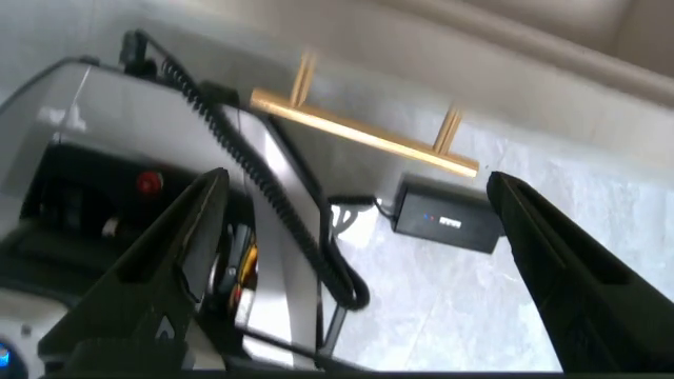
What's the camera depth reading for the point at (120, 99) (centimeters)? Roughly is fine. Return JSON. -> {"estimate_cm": 43}
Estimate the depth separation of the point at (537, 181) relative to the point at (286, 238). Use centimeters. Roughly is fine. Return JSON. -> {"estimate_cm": 24}
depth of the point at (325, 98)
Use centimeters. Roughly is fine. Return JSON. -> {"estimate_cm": 65}
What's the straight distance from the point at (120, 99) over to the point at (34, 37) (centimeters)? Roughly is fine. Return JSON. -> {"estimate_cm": 41}
